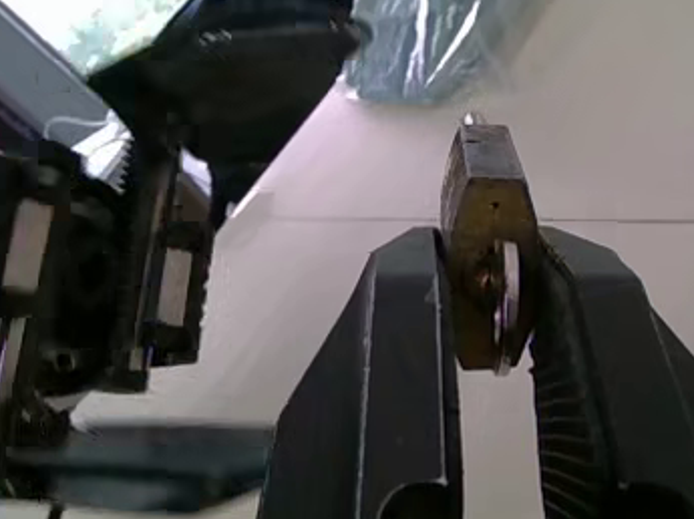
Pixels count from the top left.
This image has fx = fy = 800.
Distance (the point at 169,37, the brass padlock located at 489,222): 9.9 cm
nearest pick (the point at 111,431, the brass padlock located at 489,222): The brass padlock located at 489,222
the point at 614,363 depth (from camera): 6.8 cm
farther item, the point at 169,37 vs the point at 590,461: The point at 169,37
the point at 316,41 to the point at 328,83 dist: 1.0 cm
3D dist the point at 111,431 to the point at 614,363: 11.4 cm
